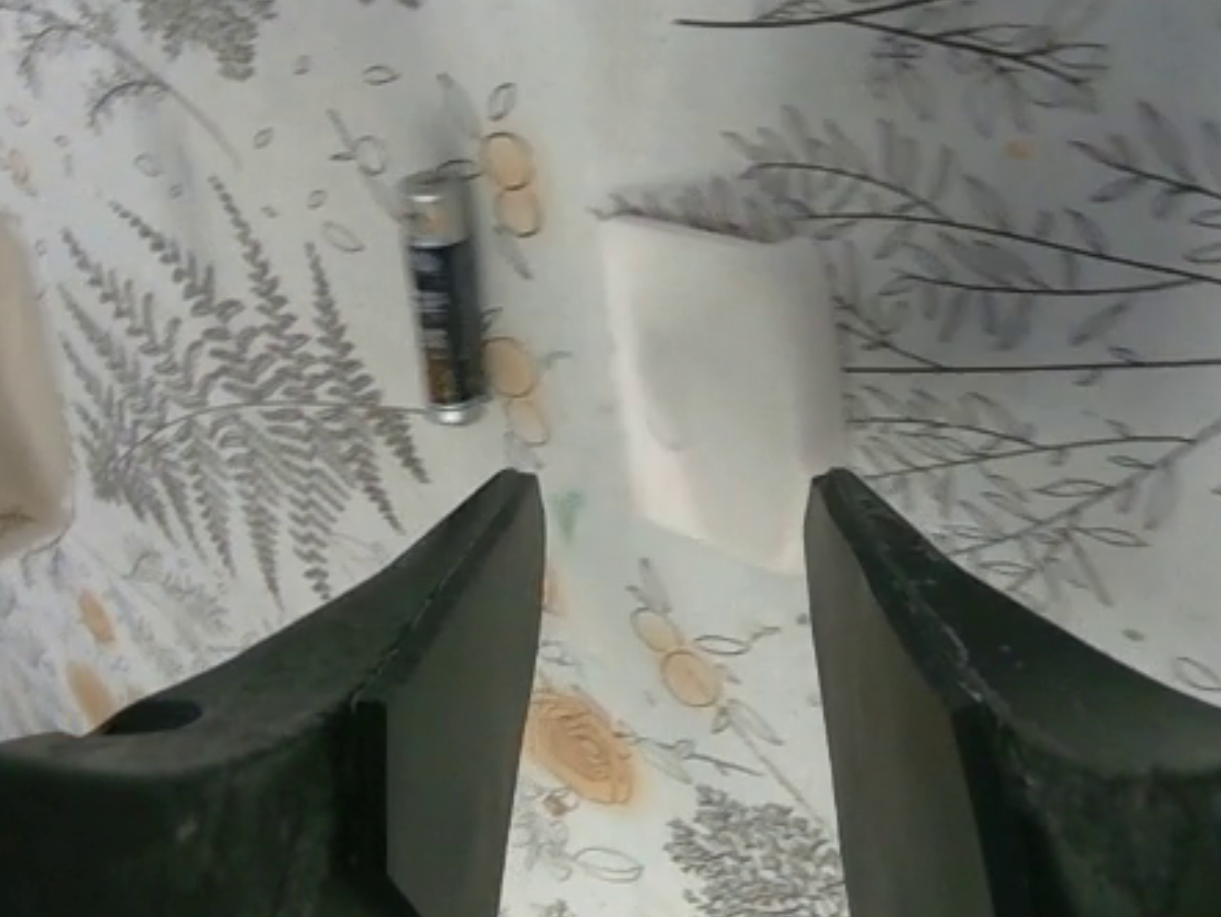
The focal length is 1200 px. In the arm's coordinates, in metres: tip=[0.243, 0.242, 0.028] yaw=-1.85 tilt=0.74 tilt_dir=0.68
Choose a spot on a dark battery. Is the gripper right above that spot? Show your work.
Dark battery: pixel (446, 283)
Going straight down, the gripper lands at: (775, 419)
Gap right in the image ≈ -0.060 m
Gap up in the image ≈ 0.007 m
Image right, in the arm's axes = (cos(yaw), sin(yaw)) = (cos(-1.85), sin(-1.85)) = (-0.276, -0.961)
Image up, in the arm's axes = (-sin(yaw), cos(yaw)) = (0.961, -0.276)
Move = gap right * image right + gap up * image up = -0.060 * (-0.276, -0.961) + 0.007 * (0.961, -0.276) = (0.023, 0.056) m
Goal = tip + move = (0.243, 0.242) + (0.023, 0.056) = (0.266, 0.298) m
Distance to move = sqrt(0.023^2 + 0.056^2) = 0.061 m
Lined up (within 0.02 m)? 0.061 >= 0.02, so no
